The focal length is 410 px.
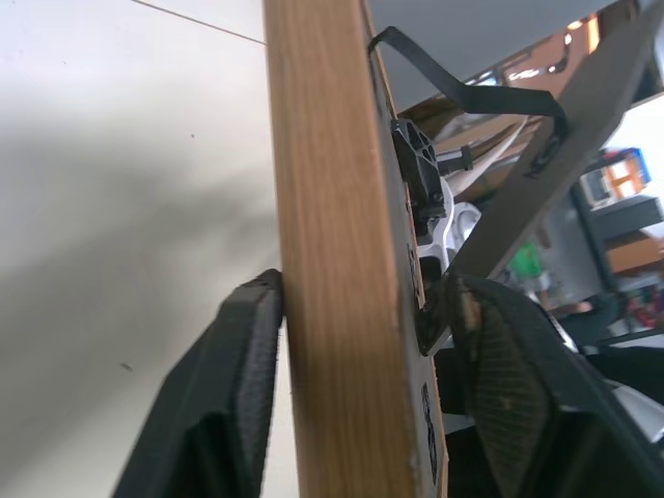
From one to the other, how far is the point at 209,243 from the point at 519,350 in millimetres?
210

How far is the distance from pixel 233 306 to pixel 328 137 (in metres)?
0.045

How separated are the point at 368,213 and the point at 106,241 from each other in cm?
15.6

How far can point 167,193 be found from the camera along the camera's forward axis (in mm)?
234

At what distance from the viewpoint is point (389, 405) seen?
0.263 ft

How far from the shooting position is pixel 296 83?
0.102 m

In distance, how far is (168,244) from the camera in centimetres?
22.4

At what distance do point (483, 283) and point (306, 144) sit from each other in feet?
0.170

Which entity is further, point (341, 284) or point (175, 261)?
point (175, 261)

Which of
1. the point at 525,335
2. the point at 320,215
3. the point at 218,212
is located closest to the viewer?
the point at 525,335

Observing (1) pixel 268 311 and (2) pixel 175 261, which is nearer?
(1) pixel 268 311

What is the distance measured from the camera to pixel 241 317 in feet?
0.262

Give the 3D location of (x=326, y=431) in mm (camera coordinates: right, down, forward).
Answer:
(-1, 36, 82)

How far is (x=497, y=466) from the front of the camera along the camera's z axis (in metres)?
0.073

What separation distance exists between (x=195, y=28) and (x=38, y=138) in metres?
0.186

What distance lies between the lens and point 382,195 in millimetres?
90

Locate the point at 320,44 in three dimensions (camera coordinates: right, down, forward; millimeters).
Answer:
(-3, -52, 102)

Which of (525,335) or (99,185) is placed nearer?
(525,335)

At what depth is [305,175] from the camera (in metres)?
0.096

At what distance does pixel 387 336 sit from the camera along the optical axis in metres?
0.082

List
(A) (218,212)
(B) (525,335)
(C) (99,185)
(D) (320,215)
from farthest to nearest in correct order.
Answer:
(A) (218,212) > (C) (99,185) > (D) (320,215) > (B) (525,335)

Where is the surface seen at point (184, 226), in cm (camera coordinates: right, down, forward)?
(-8.6, -1.4, 23.7)

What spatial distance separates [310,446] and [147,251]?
0.533 feet
